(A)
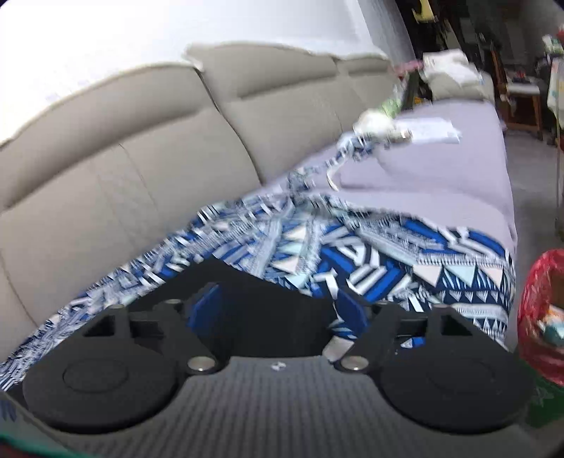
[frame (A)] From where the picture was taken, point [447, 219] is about 11.4in away.
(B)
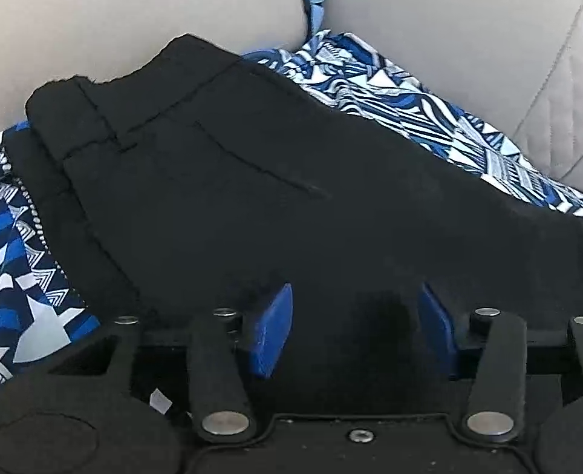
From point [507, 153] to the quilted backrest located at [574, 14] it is 7.0in.
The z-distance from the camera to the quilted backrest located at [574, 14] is 14.6in.
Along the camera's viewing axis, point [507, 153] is 17.4in out.
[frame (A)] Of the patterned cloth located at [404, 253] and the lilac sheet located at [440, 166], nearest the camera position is the patterned cloth.
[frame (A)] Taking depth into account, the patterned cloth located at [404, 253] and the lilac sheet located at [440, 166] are 11.8in apart.
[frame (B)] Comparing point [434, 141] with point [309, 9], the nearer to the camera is point [434, 141].
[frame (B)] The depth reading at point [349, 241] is 7.6in.
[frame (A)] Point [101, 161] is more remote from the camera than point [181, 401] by 15.4in.
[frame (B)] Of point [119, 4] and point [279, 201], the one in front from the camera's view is point [279, 201].
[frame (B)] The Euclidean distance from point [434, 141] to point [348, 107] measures 3.2in.
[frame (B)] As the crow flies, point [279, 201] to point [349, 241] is 1.4in.
